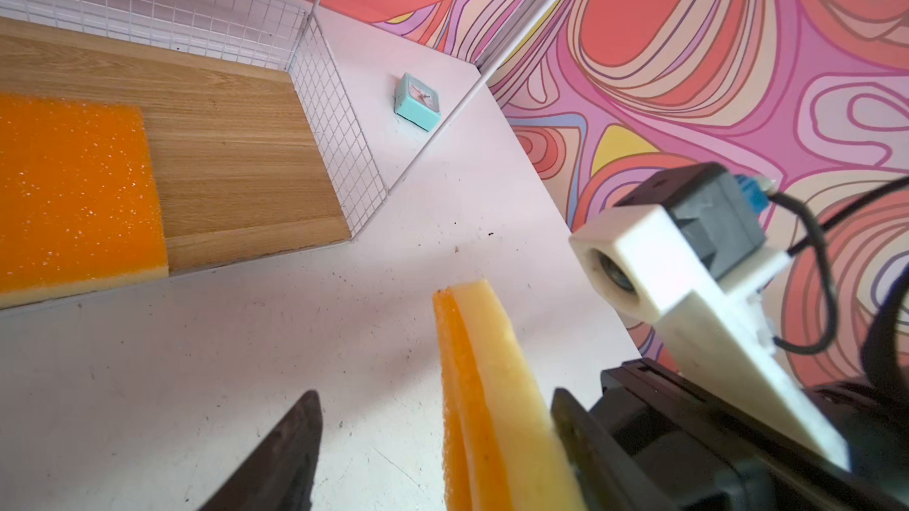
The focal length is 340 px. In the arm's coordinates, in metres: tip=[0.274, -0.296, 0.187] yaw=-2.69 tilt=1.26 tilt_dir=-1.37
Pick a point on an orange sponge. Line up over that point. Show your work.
Orange sponge: at (68, 209)
Spot straight below the gripper: (252, 477)
Offset right in the picture ≈ -0.139 m
Offset up in the picture ≈ 0.104 m
Picture right, in the arm's axes = (cos(yaw), sin(yaw)) = (cos(-2.69), sin(-2.69)) = (-0.900, -0.436)
Picture up, in the arm's axes = (-sin(yaw), cos(yaw)) = (0.436, -0.900)
Move = offset right × picture right + offset up × picture up = -0.139 × (-0.900, -0.436) + 0.104 × (0.436, -0.900) = (0.170, -0.033) m
Target = tip + move = (0.274, -0.296) + (0.170, -0.033) = (0.444, -0.329) m
Distance to move = √(0.170² + (-0.033)²) = 0.173 m
Lined up already (within 0.02 m)? 0.173 ≥ 0.02, so no
